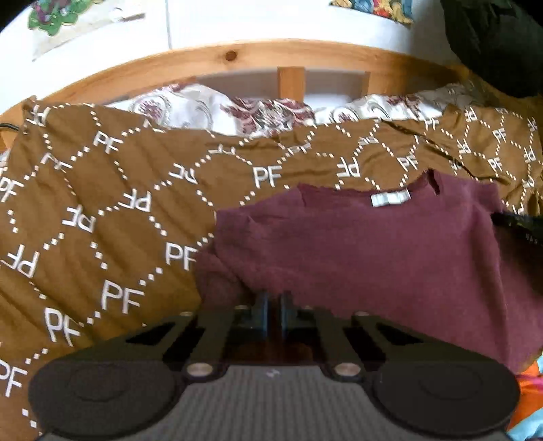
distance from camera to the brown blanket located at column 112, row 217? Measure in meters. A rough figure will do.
0.19
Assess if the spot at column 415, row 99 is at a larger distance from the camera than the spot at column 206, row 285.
yep
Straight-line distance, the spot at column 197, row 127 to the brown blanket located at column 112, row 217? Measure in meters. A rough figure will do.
0.20
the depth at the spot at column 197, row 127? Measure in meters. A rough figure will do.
0.33
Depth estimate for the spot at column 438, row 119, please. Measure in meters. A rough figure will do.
0.33
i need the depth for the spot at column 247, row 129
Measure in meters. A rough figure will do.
0.36
